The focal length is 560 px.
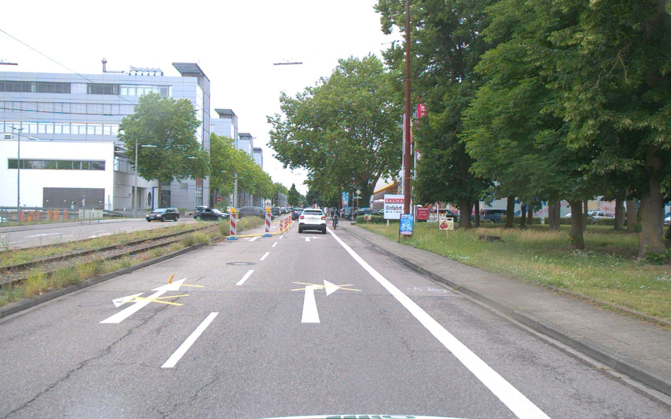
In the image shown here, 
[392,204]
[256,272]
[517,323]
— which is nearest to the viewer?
[517,323]

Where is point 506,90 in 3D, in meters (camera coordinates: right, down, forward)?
(6.70, -4.44, 22.76)

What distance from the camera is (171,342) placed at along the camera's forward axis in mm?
6630

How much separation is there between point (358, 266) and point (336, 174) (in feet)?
180

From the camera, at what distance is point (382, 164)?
7221 cm

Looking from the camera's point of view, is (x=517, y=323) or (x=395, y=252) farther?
(x=395, y=252)

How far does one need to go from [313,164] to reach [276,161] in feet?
23.2

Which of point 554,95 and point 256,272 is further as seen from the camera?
point 554,95

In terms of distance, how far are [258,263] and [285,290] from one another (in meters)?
5.95

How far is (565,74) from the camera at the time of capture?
18.4 metres

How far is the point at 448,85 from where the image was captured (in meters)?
36.5

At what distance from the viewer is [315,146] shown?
7161cm

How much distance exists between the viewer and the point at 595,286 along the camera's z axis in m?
10.6

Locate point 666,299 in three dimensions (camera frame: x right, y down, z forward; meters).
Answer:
(5.54, 1.51, 9.61)

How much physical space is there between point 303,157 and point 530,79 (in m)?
53.4

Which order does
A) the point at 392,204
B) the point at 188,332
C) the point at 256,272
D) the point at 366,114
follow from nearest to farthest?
the point at 188,332 < the point at 256,272 < the point at 392,204 < the point at 366,114

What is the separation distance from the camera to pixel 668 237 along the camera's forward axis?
1947cm

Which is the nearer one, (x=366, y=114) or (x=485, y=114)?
(x=485, y=114)

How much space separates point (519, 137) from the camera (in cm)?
2163

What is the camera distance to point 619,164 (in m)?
15.7

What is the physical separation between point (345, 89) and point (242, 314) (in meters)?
66.7

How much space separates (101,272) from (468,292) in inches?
299

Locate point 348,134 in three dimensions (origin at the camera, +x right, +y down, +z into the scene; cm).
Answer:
(100, -930, 7744)
